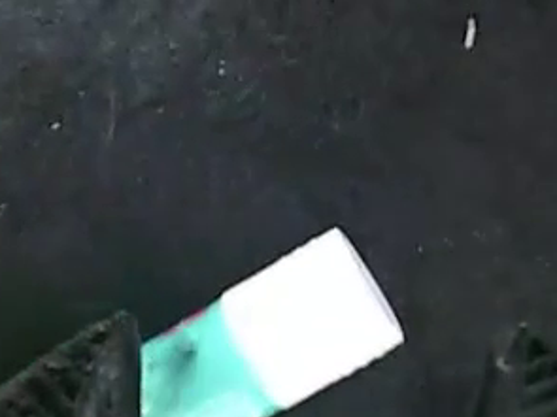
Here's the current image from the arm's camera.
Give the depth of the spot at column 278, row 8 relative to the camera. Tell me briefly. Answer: The spot at column 278, row 8 is at a depth of 13.5 cm.
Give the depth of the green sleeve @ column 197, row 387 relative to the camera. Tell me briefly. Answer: The green sleeve @ column 197, row 387 is at a depth of 13.1 cm.
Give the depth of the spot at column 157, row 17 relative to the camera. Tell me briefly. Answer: The spot at column 157, row 17 is at a depth of 13.5 cm.
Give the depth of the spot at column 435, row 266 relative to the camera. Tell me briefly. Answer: The spot at column 435, row 266 is at a depth of 14.8 cm.
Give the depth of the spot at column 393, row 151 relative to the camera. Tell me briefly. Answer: The spot at column 393, row 151 is at a depth of 14.2 cm.
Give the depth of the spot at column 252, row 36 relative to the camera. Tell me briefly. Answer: The spot at column 252, row 36 is at a depth of 13.6 cm.
